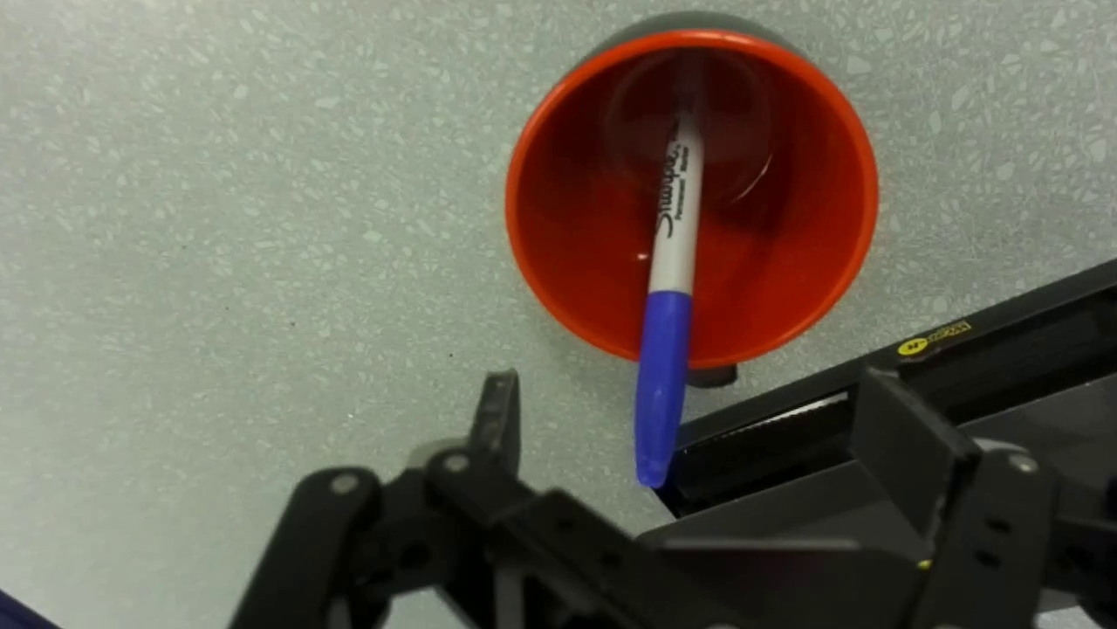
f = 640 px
1. Does the pen fit in 3 cm of space side to side? True or false?
True
2. How long is the pen please? [centimeters] Number only.
10.6
